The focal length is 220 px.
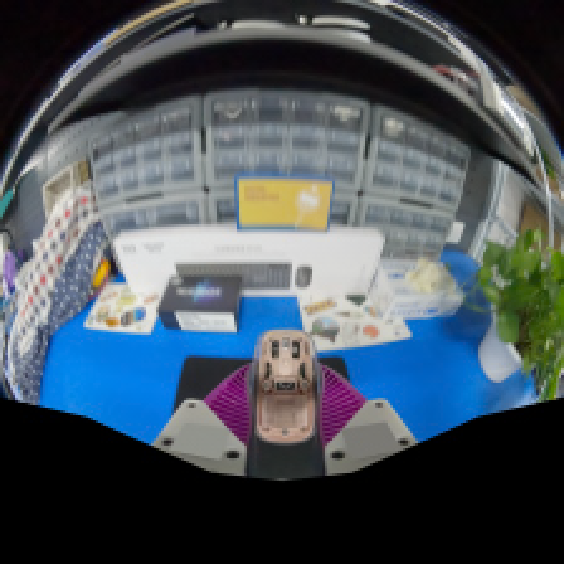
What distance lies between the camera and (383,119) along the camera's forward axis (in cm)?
28.5

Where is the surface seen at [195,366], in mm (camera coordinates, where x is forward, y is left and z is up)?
(312, 139, -135)

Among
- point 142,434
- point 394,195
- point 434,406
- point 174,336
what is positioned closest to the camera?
point 142,434

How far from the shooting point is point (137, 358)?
1.011 feet

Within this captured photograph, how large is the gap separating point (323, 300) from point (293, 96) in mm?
392

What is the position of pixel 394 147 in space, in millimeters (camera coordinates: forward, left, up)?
(323, -214, 257)

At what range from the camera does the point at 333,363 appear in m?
0.329

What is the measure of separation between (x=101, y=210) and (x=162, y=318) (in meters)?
0.311

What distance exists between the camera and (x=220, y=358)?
32.8cm

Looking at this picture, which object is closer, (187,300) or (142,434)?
(142,434)

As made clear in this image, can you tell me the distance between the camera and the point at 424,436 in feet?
0.690

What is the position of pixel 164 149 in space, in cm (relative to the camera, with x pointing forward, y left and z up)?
(30.9, 21.7, 24.3)

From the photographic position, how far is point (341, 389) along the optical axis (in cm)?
11.3

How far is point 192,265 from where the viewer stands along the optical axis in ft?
1.285

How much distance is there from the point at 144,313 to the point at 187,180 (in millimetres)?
279

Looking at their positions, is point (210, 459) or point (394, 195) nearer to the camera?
point (210, 459)

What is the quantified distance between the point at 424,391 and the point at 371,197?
0.376 m

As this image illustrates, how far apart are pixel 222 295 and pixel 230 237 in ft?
0.327

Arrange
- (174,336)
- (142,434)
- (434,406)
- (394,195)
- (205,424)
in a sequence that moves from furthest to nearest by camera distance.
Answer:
1. (394,195)
2. (174,336)
3. (434,406)
4. (142,434)
5. (205,424)

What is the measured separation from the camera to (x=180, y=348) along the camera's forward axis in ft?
1.109

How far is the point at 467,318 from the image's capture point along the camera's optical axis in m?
0.399

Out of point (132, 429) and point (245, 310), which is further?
point (245, 310)

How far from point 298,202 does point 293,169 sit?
3.18 inches
